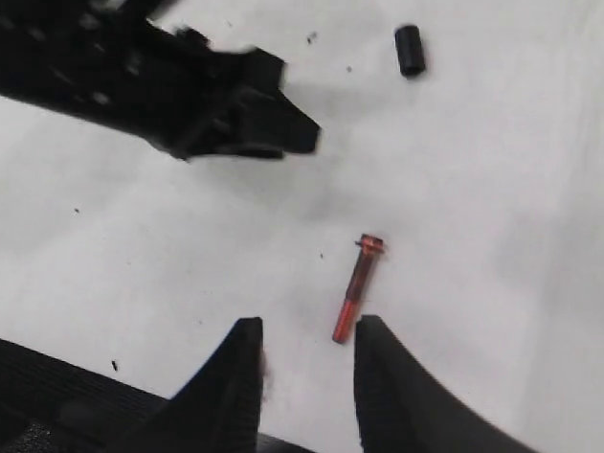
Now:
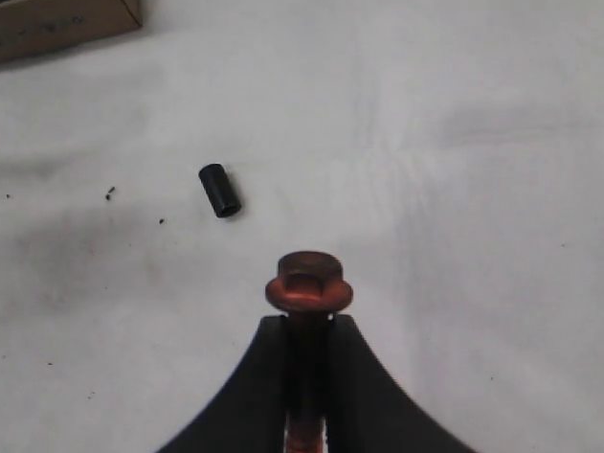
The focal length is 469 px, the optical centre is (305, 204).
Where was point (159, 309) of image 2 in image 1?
[331, 145]
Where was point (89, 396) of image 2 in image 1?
[264, 198]
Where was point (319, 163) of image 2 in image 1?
[516, 39]
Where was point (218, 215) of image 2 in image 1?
[403, 74]
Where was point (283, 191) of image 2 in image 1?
[471, 61]
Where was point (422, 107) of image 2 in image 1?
out of view
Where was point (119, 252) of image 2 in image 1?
[308, 90]
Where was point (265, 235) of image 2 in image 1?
[442, 100]
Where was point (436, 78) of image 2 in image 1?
out of view
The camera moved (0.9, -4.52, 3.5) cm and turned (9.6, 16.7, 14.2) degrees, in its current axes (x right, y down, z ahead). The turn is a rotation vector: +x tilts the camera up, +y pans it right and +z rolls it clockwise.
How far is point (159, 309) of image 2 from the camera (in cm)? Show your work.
In image 1: (331, 145)
Lens distortion: small
Without the rotation = (331, 145) rotated by (-9.6, -16.7, -14.2) degrees = (188, 236)
Parallax in y = 236 - 309 = -73 px
Pixels from centre = 236 - 204 = 32 px
Depth = (focal length * move down - pixels from centre * move ahead) / parallax = (469 * (-4.52) - 32 * 3.5) / (-73) = (-2119.88 - 112) / (-73) = -2231.88 / (-73) = 30.6 cm
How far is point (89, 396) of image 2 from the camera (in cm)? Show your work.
In image 1: (264, 198)
Lens distortion: small
Without the rotation = (264, 198) rotated by (-9.6, -16.7, -14.2) degrees = (128, 309)
Parallax in y = 309 - 396 = -87 px
Pixels from centre = 309 - 204 = 105 px
Depth = (focal length * move down - pixels from centre * move ahead) / parallax = (469 * (-4.52) - 105 * 3.5) / (-87) = (-2119.88 - 367.5) / (-87) = -2487.38 / (-87) = 28.6 cm
